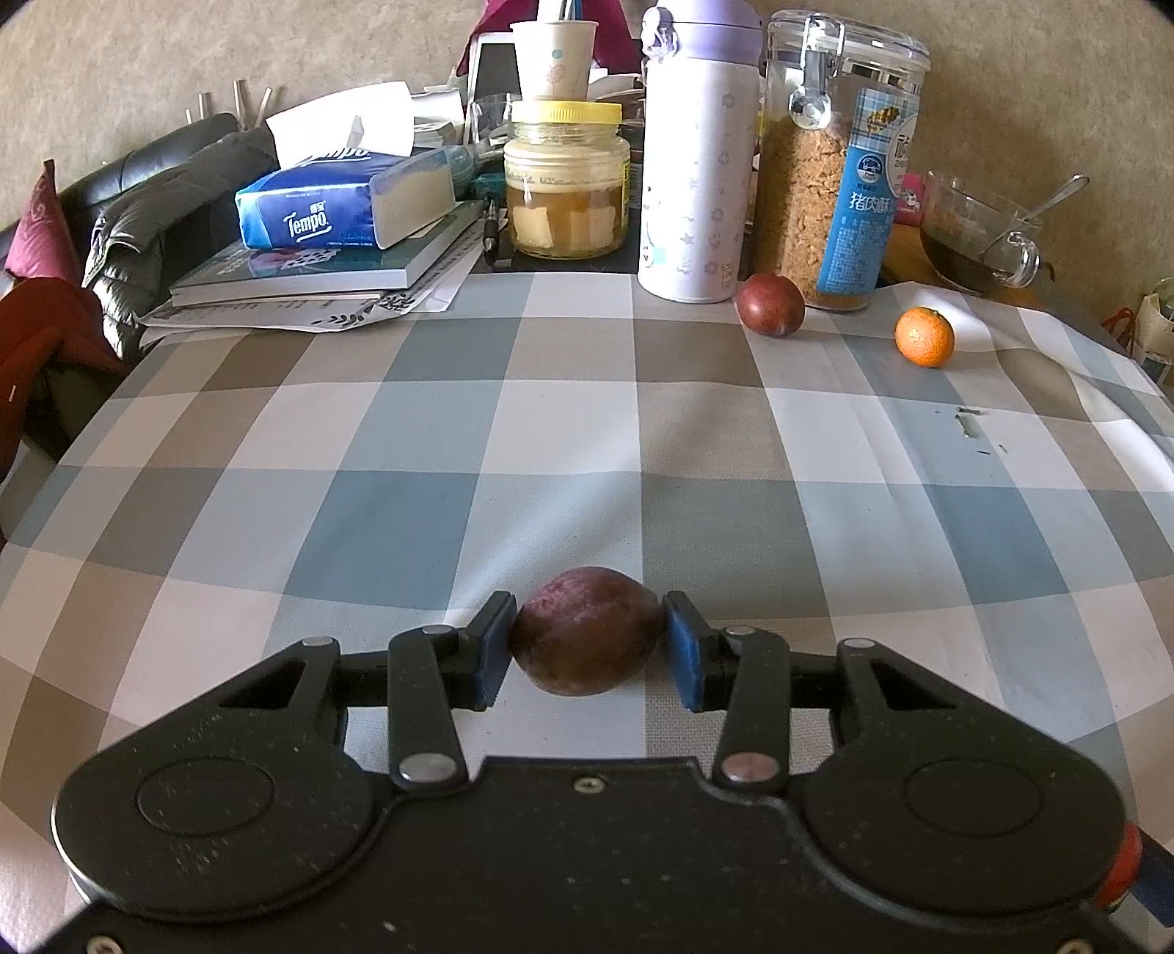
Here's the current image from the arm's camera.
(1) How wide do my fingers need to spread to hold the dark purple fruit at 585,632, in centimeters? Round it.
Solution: I'd say 3 cm.
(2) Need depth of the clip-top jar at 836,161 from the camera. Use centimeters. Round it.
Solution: It's 25 cm away.
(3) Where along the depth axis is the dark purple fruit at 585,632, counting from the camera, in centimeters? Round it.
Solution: That's 13 cm.
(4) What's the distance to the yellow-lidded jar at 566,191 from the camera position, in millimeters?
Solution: 322 mm from the camera.
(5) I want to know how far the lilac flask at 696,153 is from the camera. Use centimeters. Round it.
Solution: 26 cm from the camera.
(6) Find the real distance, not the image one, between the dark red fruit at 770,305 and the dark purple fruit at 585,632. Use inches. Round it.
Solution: It comes to 9 in.
